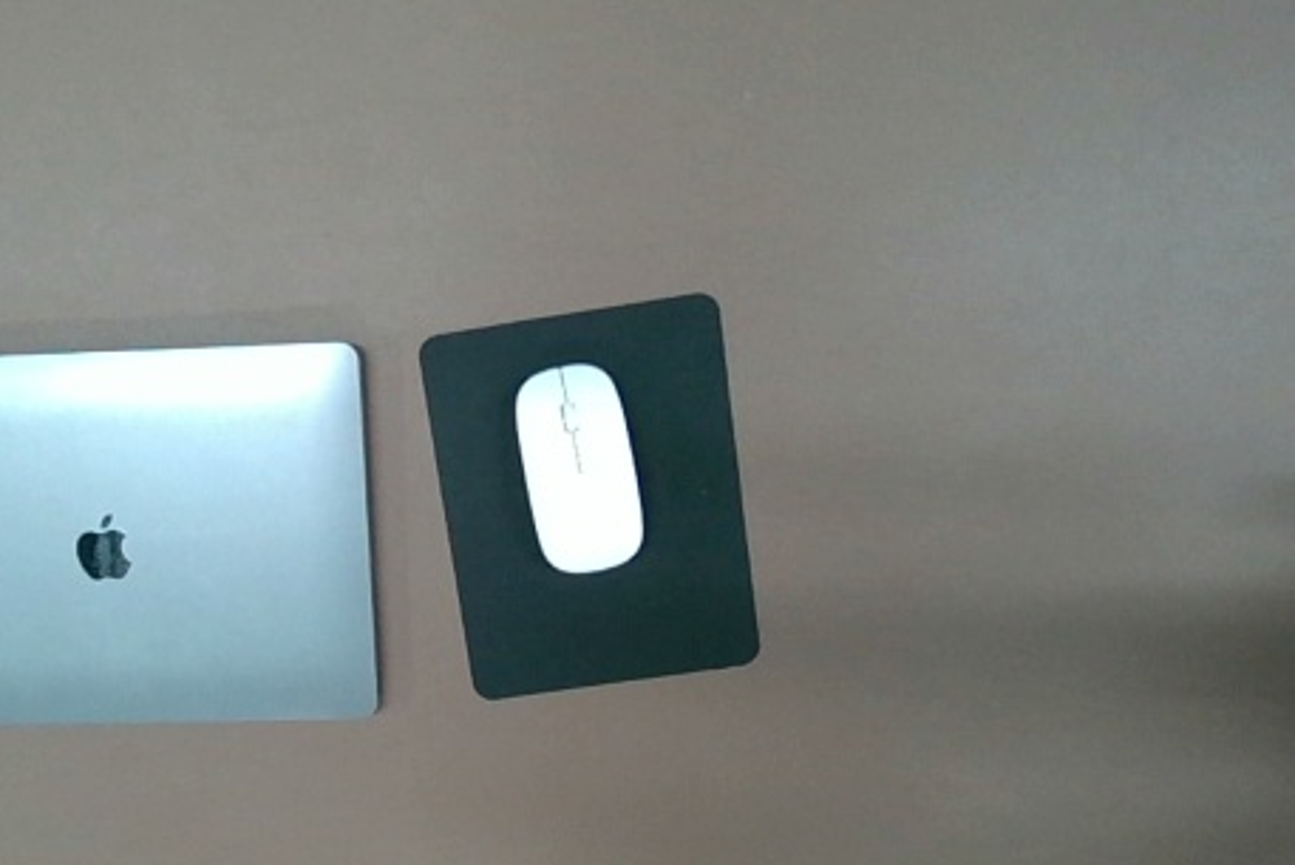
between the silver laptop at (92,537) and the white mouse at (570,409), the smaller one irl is the white mouse.
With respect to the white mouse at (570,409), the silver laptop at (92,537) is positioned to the left in the frame.
